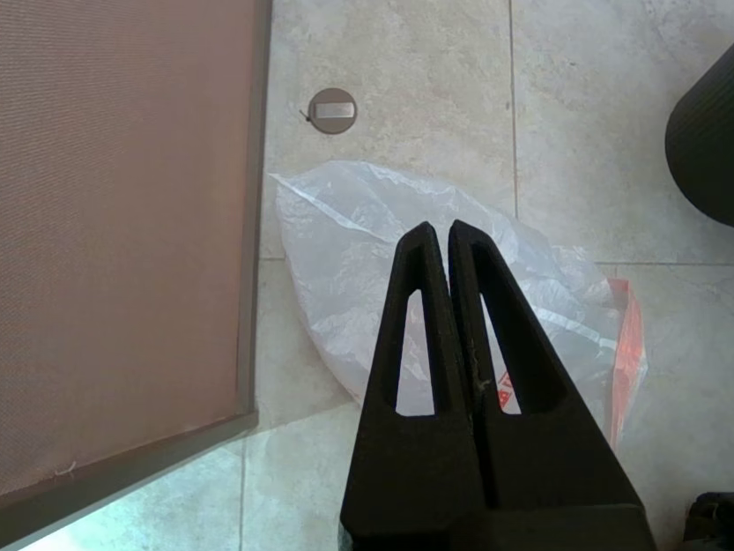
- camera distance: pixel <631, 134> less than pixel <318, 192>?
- No
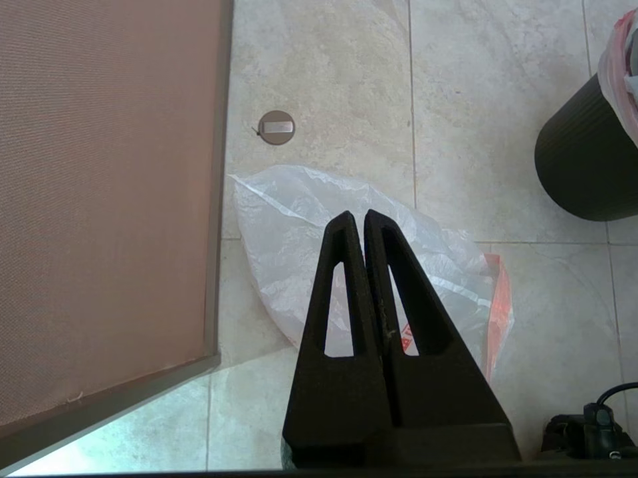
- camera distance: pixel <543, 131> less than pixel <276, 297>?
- No
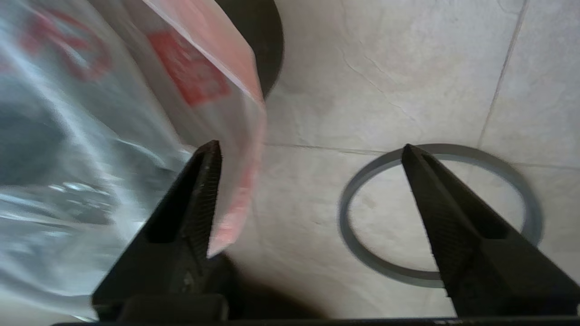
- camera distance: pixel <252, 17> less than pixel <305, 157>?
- Yes
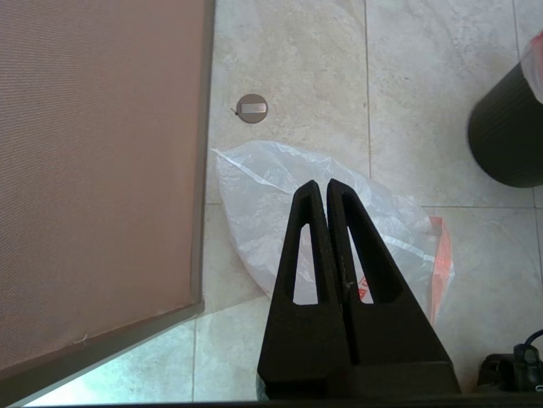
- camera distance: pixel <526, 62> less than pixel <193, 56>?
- Yes
